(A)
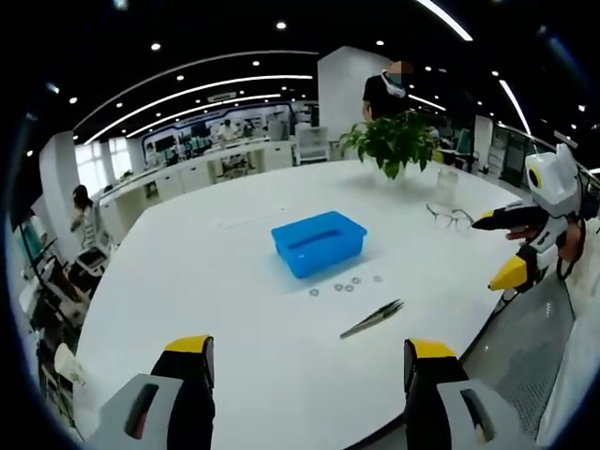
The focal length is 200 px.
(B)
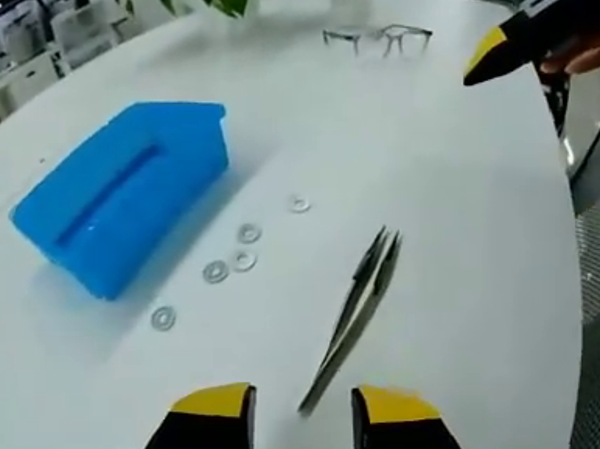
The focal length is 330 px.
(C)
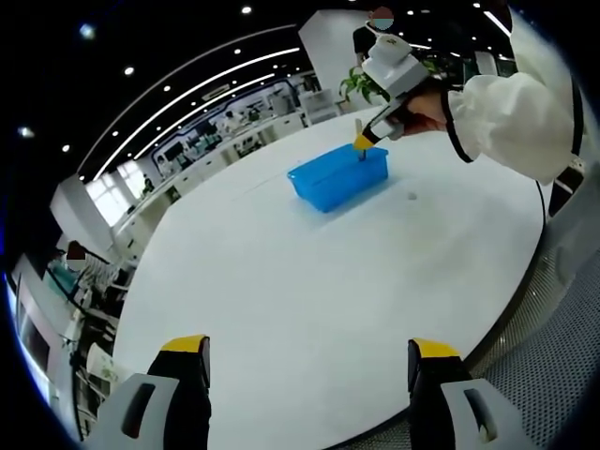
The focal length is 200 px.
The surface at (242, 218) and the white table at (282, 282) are 23.5 centimeters apart.
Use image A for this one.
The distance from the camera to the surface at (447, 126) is 367.5 centimeters.
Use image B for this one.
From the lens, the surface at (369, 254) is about 19.3 centimeters away.
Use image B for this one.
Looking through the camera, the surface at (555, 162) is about 24.4 centimeters away.
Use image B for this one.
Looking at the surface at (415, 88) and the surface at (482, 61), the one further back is the surface at (415, 88).
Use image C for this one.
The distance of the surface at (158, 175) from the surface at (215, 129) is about 206.2 centimeters.
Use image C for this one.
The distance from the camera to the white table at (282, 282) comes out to 24.9 centimeters.
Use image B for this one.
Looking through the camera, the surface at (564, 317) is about 14.7 centimeters away.
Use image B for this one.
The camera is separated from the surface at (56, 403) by 14.0 centimeters.
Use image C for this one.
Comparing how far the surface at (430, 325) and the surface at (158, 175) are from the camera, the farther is the surface at (158, 175).
